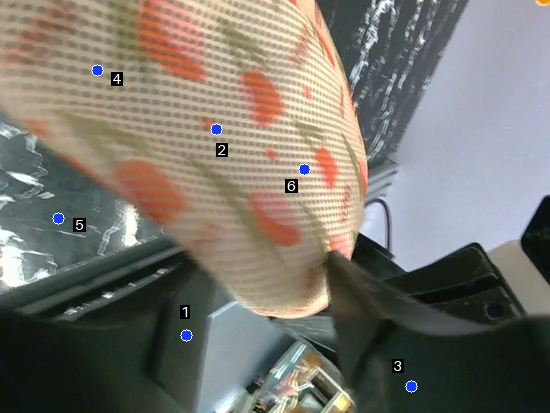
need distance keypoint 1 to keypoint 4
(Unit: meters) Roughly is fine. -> Looks like 0.08 m.
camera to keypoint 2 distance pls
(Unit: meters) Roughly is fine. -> 0.10 m.
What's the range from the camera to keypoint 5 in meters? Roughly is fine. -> 0.21 m from the camera.
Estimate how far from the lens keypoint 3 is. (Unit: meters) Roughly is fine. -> 0.06 m.
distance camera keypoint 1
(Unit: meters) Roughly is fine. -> Roughly 0.10 m.
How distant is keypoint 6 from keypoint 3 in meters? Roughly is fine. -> roughly 0.09 m
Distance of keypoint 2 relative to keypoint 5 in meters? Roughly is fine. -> Roughly 0.16 m in a straight line.
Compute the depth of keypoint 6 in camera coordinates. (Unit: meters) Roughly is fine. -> That's 0.13 m.
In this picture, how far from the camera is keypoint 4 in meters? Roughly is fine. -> I'd say 0.08 m.
